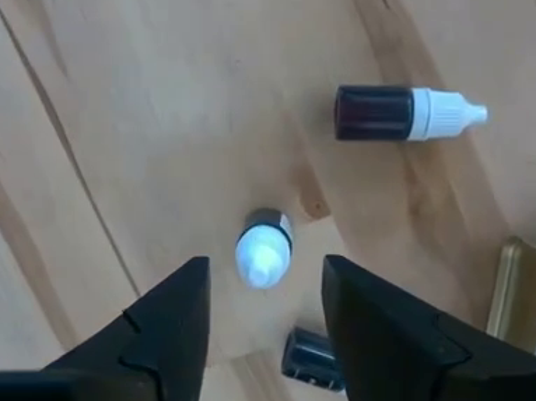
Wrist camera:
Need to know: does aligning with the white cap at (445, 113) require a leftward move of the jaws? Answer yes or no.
No
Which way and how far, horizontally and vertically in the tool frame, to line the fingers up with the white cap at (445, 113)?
The gripper should go 58 mm right and 32 mm up.
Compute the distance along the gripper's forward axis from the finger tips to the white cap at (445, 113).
52 mm or so.
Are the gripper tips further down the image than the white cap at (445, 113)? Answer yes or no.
Yes.
